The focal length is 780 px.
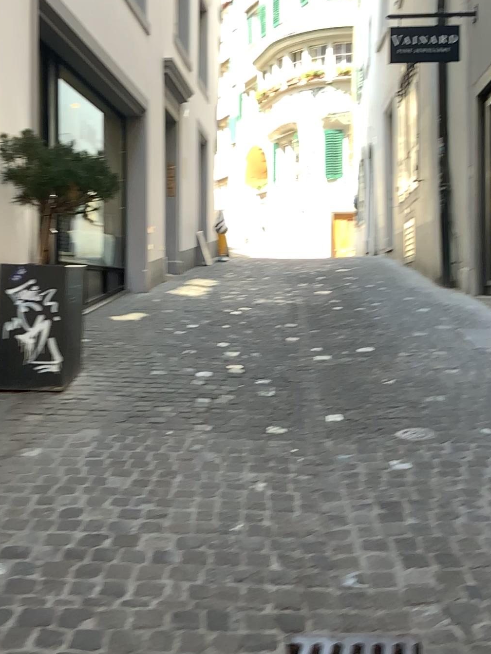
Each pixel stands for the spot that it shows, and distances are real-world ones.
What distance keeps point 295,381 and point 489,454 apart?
1.64 m

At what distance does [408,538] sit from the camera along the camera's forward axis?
2791 mm

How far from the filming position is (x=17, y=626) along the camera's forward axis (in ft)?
7.30

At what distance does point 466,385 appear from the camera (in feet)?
15.5

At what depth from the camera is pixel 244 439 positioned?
3.85m

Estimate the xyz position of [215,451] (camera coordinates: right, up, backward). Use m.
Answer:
(-0.14, -0.58, -3.68)

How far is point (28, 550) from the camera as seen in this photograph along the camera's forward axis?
8.76 ft

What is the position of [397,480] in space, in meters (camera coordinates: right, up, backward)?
(0.64, -0.64, -3.33)

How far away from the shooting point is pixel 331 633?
224 centimetres

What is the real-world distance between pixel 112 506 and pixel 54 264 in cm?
208

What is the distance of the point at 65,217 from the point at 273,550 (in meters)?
2.91

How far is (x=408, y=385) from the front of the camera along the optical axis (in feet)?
15.8

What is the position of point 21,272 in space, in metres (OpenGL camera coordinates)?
(-1.34, 0.33, -4.64)

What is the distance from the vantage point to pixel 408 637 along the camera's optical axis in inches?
87.3

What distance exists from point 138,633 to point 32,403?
2449 millimetres

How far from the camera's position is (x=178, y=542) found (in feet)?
9.00
